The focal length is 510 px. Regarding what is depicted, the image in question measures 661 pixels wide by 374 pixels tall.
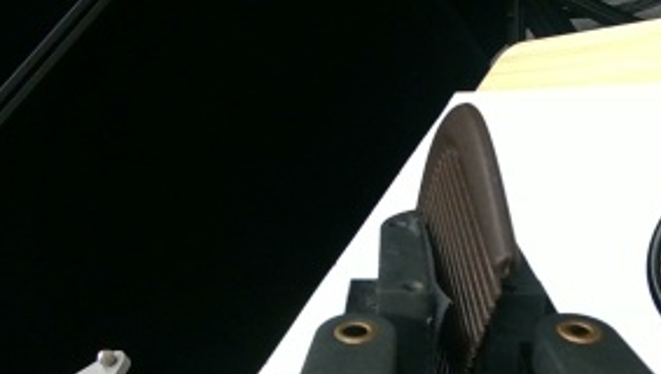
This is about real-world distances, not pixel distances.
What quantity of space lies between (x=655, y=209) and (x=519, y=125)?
0.178 m

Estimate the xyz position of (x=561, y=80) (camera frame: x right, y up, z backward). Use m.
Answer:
(0.228, 0.105, -0.483)

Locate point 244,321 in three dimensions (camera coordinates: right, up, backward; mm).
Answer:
(-211, -336, -1281)

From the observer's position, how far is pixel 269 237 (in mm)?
1286

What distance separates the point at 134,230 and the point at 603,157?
100.5 cm

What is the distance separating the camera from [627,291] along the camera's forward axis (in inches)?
10.94

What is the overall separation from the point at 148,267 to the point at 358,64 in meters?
0.705

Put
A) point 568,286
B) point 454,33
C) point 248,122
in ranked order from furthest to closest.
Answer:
point 454,33
point 248,122
point 568,286

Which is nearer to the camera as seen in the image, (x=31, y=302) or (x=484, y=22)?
(x=31, y=302)

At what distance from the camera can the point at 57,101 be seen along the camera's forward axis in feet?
3.428

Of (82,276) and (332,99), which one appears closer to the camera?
(82,276)

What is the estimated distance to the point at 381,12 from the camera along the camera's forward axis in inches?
53.24

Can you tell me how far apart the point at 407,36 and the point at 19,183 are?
0.962 m

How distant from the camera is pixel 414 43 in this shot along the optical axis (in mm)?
1413

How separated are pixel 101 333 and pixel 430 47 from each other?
109.3cm

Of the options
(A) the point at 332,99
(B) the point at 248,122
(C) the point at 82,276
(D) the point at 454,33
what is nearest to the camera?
(C) the point at 82,276

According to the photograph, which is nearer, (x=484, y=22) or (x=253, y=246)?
(x=253, y=246)

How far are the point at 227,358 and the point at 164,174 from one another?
480mm

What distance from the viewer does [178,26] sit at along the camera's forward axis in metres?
1.122

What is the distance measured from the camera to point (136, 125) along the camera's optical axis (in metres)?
1.113

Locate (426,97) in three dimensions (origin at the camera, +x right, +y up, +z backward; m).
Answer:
(0.279, 0.258, -1.459)

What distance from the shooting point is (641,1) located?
4.559 ft

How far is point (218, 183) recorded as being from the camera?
1.209 meters
